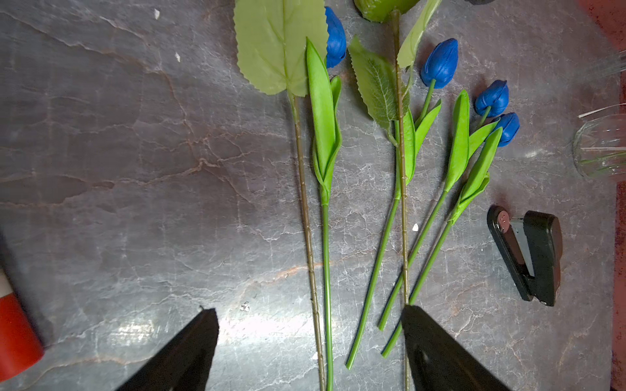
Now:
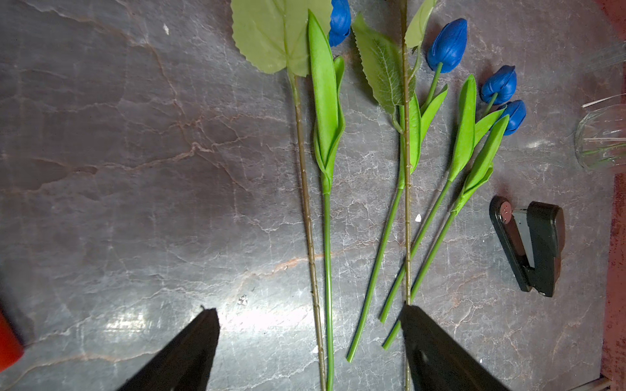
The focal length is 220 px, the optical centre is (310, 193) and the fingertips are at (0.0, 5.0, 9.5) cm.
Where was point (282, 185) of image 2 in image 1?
[283, 197]
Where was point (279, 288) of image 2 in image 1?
[279, 295]
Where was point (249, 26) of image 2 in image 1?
[252, 54]
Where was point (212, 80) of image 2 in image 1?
[218, 101]
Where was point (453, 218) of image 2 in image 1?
[450, 227]
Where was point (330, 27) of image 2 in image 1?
[326, 52]
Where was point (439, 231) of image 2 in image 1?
[436, 240]
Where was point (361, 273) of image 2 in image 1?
[359, 281]
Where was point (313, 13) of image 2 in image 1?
[310, 40]
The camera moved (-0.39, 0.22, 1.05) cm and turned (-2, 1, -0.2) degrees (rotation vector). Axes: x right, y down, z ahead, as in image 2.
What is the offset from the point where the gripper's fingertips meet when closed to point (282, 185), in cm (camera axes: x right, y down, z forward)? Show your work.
Same point in image 1: (283, 197)
Lens distortion: small
With the camera's turn undone = (283, 197) rotated by (2, -1, 0.2) degrees = (279, 189)
Shift in y = 189 - 185 = 4 px, too small to triangulate
Estimated depth ≈ 17.6 cm
Right of the camera = (x - centre x) * depth / focal length = (282 - 310) * 17.6 / 220 = -2.2 cm
Down from the camera = (y - centre y) * depth / focal length = (185 - 193) * 17.6 / 220 = -0.6 cm
From the fingertips = (right, down, depth) - fingertips = (-2.2, -0.6, 17.6) - (0.0, 5.0, 9.5) = (-2.2, -5.6, 8.1) cm
Between the fingers? no
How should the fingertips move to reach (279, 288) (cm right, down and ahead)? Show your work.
Same point in image 1: (279, 295)
Lens distortion: small
With the camera's turn undone = (279, 295) rotated by (2, -1, 0.2) degrees = (275, 286)
Shift in x = 275 - 279 = -4 px, too small to triangulate
Estimated depth ≈ 17.6 cm
Right of the camera ≈ -2.5 cm
Down from the camera ≈ 7.1 cm
From the fingertips = (right, down, depth) - fingertips = (-2.5, 7.1, 17.6) - (0.0, 5.0, 9.5) = (-2.5, 2.1, 8.1) cm
Between the fingers? no
